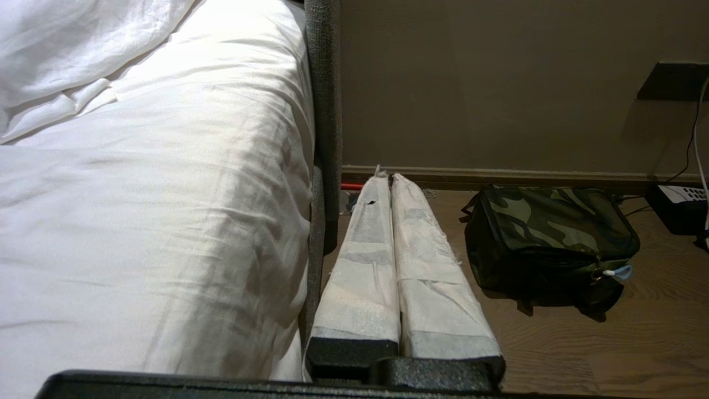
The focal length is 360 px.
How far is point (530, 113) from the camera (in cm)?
91.4
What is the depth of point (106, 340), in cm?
18.3
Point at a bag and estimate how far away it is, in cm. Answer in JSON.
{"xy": [552, 241], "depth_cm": 74.5}
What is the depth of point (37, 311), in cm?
19.0
